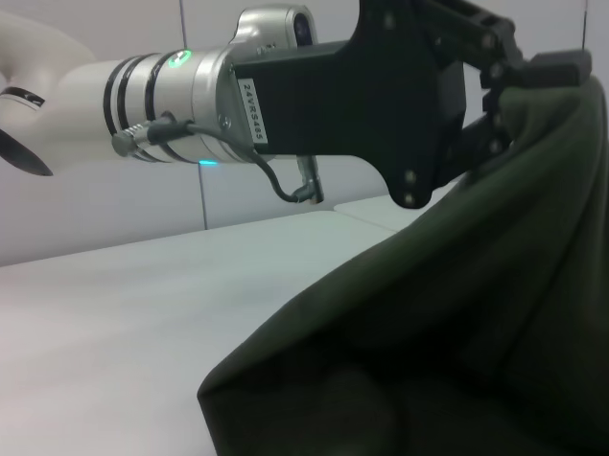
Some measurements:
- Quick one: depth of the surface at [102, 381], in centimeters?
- 42.5 cm.
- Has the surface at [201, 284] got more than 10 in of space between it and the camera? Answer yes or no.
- Yes.
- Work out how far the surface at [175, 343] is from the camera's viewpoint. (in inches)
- 18.8 in.
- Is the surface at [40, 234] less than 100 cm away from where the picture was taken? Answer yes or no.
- Yes.
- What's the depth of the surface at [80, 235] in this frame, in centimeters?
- 77.3 cm.
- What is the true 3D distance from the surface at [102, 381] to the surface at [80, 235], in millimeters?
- 393 mm.
